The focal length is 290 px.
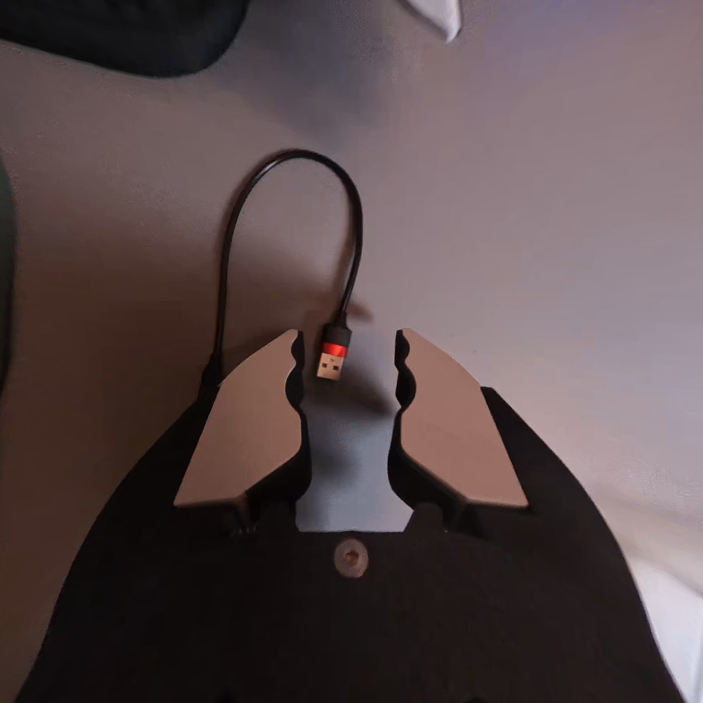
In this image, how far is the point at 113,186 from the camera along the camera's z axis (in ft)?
0.535

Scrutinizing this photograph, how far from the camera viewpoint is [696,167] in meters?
0.167

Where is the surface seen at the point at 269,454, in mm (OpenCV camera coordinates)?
(-20, 25, 71)

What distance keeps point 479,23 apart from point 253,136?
14.7cm

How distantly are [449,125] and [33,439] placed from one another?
0.281 meters

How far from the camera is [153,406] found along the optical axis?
0.155 metres

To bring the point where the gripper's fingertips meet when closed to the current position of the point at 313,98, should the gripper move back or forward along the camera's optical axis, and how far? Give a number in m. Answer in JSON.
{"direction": "forward", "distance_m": 0.024}

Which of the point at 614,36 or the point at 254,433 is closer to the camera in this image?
the point at 254,433

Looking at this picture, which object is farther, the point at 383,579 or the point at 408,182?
the point at 408,182

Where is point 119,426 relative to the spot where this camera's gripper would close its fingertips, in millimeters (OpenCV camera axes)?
(-121, 48, 10)

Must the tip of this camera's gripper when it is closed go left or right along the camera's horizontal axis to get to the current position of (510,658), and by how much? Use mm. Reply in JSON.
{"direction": "right", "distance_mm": 22}

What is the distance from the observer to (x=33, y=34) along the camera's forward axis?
0.160m

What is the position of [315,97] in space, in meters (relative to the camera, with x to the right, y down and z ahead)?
(-0.021, -0.145, 0.168)

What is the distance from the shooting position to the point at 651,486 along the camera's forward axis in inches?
6.07

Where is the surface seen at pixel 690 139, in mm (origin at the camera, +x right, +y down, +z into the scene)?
(193, -121, 168)

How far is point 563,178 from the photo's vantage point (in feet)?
0.544

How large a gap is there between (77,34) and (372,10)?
0.161m

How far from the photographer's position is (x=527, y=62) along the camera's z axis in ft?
0.559

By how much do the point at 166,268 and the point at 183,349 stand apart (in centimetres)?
4.6

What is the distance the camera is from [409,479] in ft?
0.229

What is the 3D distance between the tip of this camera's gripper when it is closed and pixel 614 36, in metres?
0.235

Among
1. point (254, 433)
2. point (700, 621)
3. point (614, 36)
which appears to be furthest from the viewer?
point (614, 36)

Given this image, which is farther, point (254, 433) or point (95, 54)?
point (95, 54)

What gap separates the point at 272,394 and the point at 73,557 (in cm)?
15.9

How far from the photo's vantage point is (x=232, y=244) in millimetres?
162

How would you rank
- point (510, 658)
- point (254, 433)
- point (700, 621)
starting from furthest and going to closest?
1. point (700, 621)
2. point (254, 433)
3. point (510, 658)

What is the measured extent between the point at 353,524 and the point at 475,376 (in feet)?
0.327
